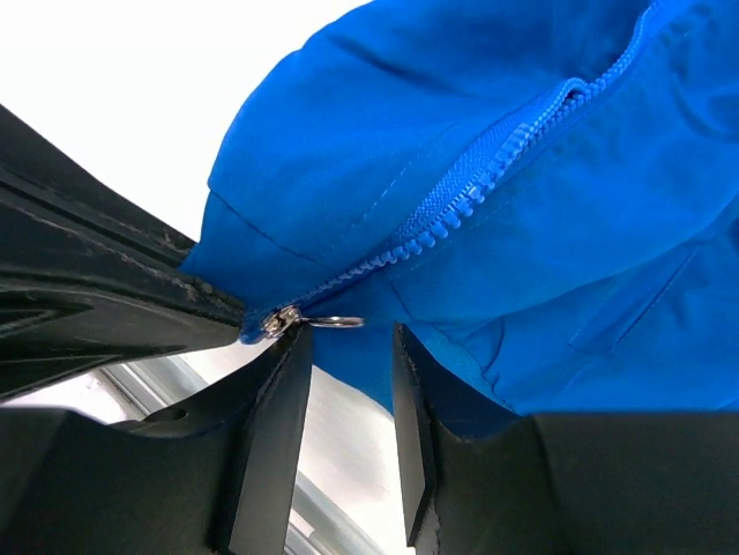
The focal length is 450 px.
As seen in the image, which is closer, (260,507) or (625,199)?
(260,507)

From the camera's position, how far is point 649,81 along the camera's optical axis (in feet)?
0.58

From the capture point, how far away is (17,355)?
0.290 feet

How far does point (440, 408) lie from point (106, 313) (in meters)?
0.06

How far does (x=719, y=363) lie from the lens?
191 mm

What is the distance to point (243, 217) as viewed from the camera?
0.321 feet

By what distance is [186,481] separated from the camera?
52 mm

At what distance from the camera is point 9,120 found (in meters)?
0.07

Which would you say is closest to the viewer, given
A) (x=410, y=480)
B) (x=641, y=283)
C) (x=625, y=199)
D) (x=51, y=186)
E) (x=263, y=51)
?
(x=51, y=186)

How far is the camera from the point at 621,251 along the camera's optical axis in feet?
0.54

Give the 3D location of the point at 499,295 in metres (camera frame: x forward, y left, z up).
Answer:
(0.167, -0.048, -0.004)

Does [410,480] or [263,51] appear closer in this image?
[410,480]

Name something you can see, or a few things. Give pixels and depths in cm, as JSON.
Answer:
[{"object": "blue zipper teeth", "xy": [484, 185], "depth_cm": 9.4}]

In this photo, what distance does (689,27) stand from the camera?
18.3 cm

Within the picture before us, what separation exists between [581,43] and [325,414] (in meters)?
0.21

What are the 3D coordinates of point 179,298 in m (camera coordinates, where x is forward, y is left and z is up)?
(0.088, 0.037, -0.003)

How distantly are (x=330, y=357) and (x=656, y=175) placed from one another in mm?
144

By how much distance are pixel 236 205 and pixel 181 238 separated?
1.3 cm
